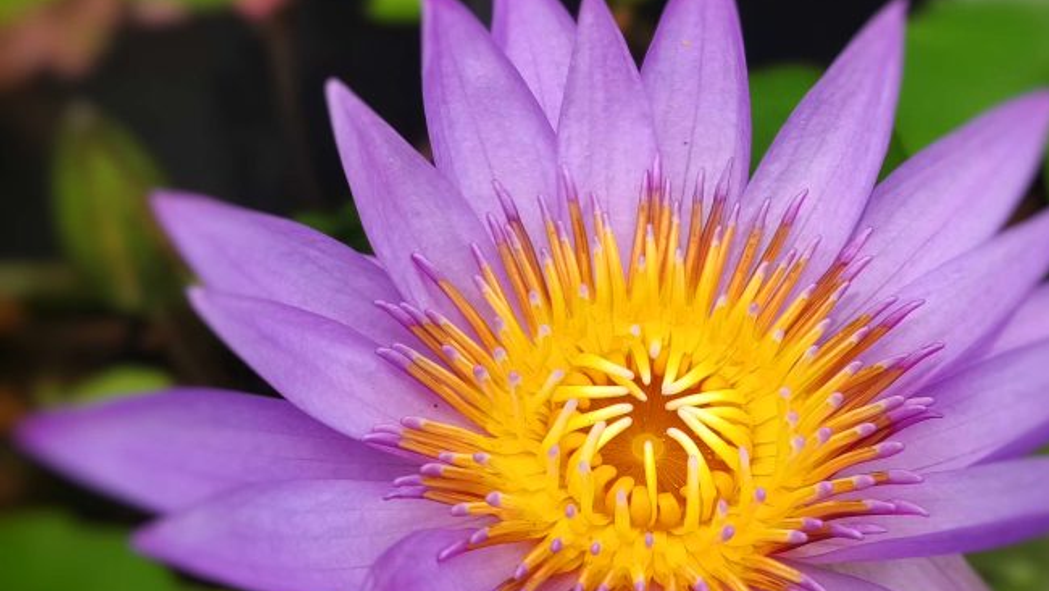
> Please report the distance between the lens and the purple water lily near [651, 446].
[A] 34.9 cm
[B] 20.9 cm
[B] 20.9 cm
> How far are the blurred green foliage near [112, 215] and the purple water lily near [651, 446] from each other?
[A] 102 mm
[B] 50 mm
[A] 102 mm
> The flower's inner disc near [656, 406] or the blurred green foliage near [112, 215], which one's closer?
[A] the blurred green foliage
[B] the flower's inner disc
[B] the flower's inner disc
